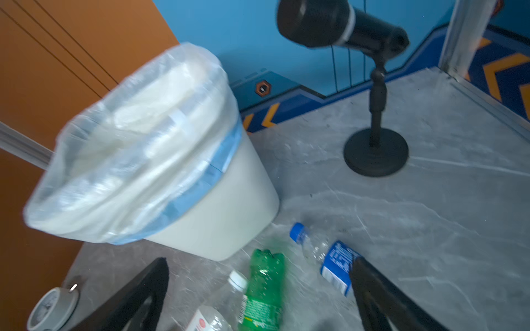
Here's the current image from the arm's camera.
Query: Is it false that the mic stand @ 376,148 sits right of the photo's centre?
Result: no
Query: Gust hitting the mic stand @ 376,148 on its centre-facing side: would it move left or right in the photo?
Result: right
